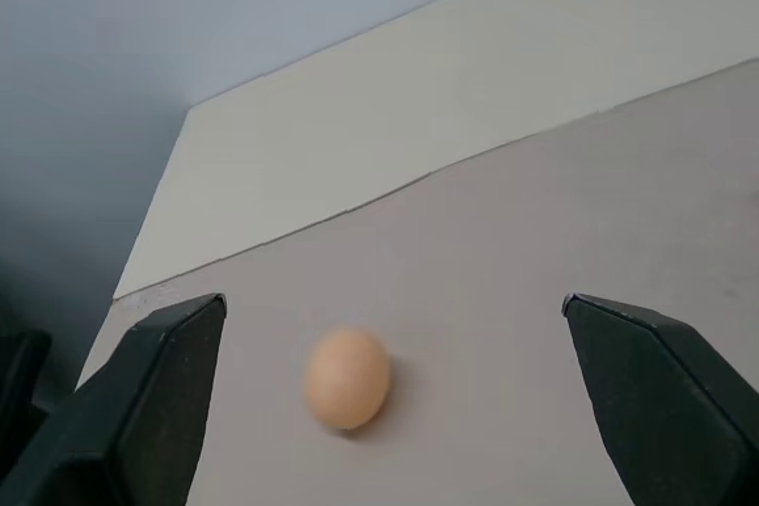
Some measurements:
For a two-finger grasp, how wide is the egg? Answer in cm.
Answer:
4.7
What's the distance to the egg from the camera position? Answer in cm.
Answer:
23.2
